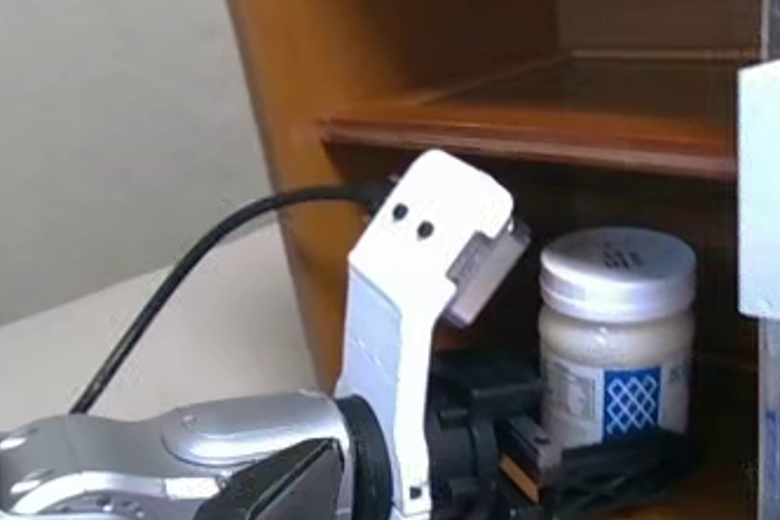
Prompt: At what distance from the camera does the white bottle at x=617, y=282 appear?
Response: 27.9 cm

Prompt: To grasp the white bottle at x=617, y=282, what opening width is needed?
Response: 4.8 cm

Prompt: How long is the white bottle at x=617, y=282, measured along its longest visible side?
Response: 7.0 cm

